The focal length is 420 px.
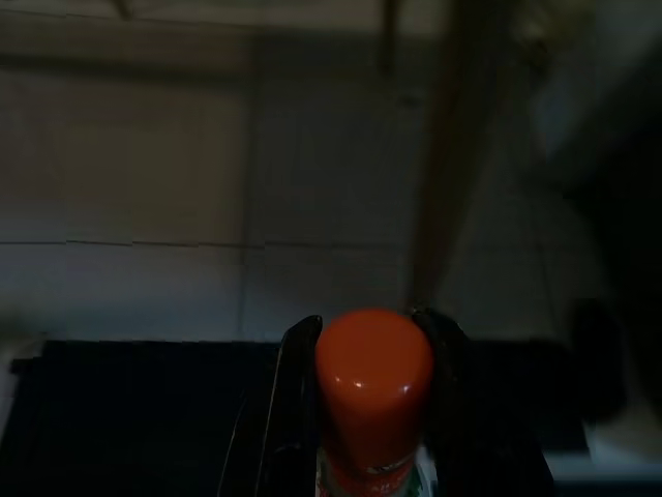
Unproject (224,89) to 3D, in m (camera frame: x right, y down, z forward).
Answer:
(-0.207, -0.304, 0.821)

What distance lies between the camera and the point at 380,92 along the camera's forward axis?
829 mm

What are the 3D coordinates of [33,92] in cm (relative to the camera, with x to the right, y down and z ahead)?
(-57.5, -29.3, 80.8)

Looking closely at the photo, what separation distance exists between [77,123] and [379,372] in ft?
2.993

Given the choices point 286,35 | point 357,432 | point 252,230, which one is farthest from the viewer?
point 286,35

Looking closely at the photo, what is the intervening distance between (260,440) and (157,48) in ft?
3.106

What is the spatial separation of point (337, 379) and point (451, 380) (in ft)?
0.066

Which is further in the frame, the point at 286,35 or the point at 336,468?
the point at 286,35

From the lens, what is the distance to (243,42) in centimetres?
85.2

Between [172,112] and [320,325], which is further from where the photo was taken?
[172,112]

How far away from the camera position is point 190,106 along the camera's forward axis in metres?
0.809

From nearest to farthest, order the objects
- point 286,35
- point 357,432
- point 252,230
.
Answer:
point 357,432
point 252,230
point 286,35

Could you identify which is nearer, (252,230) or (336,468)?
(336,468)

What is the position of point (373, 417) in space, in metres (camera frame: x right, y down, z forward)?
(0.008, 0.031, 0.073)

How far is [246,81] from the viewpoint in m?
0.828

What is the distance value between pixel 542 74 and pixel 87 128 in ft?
2.966

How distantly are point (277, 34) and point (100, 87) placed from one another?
36.7 centimetres

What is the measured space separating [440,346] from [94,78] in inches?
37.36

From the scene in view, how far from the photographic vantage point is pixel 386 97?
0.824m

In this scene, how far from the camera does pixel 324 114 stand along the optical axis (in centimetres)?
81.4

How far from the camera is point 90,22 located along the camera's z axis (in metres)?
0.852

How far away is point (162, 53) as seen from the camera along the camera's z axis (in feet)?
2.746

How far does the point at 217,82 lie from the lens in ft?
2.704
